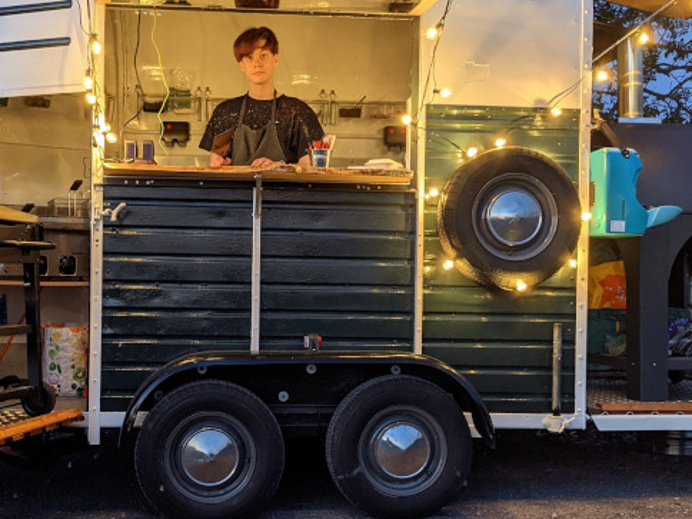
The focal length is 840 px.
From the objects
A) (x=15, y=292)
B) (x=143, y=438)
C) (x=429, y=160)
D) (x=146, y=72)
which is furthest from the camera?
(x=146, y=72)

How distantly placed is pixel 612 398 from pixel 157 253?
3.09m

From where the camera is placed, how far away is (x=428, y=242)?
5187mm

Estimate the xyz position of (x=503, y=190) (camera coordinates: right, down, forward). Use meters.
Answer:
(0.94, -0.41, 5.19)

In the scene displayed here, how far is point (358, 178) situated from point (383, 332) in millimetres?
942

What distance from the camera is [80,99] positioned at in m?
7.26

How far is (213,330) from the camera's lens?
4897 mm

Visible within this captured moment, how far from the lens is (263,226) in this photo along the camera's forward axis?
5.01 m

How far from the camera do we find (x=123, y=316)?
4.81 metres

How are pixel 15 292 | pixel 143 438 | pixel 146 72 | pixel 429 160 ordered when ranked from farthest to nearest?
pixel 146 72 → pixel 15 292 → pixel 429 160 → pixel 143 438

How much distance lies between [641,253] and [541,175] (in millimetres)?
878

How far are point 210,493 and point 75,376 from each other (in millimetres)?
1512

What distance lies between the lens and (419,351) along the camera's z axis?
5123 millimetres

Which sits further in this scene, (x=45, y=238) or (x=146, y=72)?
(x=146, y=72)

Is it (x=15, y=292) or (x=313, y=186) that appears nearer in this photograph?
(x=313, y=186)

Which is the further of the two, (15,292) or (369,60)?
(369,60)

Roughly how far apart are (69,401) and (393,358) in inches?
89.1

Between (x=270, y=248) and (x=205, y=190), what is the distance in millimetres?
519

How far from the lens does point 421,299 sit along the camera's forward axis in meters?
5.14

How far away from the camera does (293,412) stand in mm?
4735

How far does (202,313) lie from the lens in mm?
4902

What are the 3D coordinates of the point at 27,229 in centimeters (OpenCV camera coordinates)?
(-195, -19, 497)

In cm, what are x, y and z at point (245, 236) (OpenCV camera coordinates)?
(-60, -14, 498)
